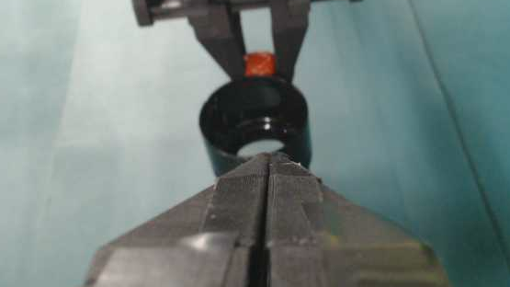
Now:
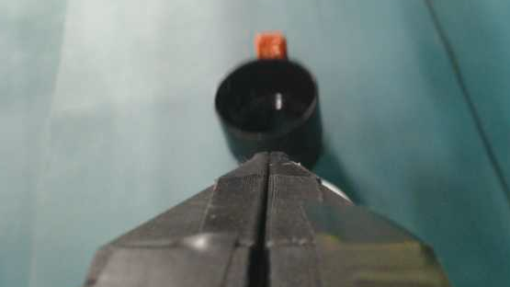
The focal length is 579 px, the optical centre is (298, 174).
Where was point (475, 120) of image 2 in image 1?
[469, 164]
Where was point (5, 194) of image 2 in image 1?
[4, 224]
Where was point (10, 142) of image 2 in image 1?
[13, 173]
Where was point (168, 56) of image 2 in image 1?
[171, 96]
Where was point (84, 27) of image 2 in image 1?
[90, 65]
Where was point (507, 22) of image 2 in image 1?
[501, 72]
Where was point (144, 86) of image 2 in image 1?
[147, 124]
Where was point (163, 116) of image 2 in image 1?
[164, 153]
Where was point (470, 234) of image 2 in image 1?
[462, 275]
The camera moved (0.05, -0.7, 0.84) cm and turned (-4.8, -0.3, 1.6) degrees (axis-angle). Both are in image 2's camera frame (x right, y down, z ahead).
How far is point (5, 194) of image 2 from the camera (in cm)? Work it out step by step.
In image 1: (4, 224)
Lens distortion: too large to triangulate
Estimated depth ≈ 44.7 cm
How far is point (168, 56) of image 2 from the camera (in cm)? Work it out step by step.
In image 1: (171, 96)
Lens distortion: small
Corrected for the turn = (171, 96) rotated by (4.8, 0.3, -1.6) degrees = (169, 50)
Disparity in y = 50 - 56 = -6 px, too small to triangulate
Estimated depth ≈ 52.2 cm
